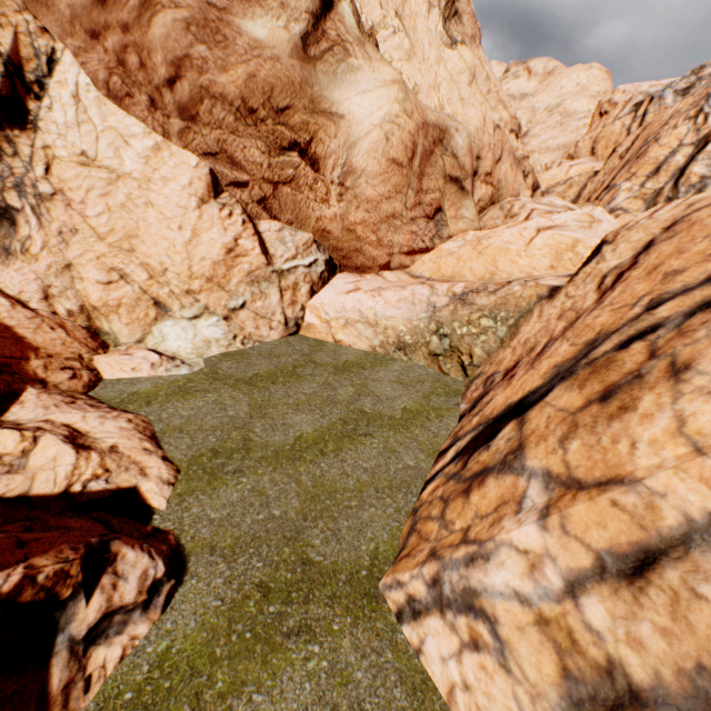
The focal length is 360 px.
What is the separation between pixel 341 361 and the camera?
11.7 meters

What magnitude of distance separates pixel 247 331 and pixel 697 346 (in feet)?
36.2

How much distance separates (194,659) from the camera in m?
4.07

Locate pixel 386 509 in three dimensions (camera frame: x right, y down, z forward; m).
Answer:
(0.56, 2.81, 6.49)

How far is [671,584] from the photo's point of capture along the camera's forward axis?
3004mm

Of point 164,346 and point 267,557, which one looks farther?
point 164,346

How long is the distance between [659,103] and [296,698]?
154 feet

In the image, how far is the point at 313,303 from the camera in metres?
13.4

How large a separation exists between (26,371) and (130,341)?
297 centimetres

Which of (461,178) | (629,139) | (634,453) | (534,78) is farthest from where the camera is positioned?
(534,78)

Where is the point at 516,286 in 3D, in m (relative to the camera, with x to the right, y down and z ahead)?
(4.48, -1.94, 9.91)

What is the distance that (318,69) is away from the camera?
1260 cm

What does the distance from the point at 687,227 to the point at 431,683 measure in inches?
325

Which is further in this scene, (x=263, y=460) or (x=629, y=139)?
(x=629, y=139)

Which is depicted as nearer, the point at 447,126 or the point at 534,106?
the point at 447,126

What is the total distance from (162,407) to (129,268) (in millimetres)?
5380

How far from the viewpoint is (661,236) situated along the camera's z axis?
6.86 meters

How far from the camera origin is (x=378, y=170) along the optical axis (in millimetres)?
13422

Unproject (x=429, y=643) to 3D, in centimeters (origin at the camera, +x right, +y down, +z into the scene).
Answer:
(91, 354, 437)

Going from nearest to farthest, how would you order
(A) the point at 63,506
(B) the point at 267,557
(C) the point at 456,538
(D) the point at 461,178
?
(C) the point at 456,538 < (B) the point at 267,557 < (A) the point at 63,506 < (D) the point at 461,178

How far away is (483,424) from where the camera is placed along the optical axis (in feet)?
23.1

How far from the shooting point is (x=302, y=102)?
1248 centimetres

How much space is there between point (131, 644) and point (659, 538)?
566 cm
